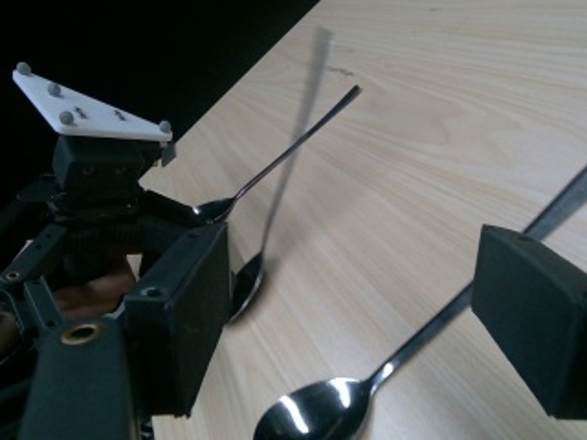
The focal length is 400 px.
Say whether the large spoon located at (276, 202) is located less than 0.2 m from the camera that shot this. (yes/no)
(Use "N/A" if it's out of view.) No.
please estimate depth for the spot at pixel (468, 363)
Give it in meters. 0.148 m.
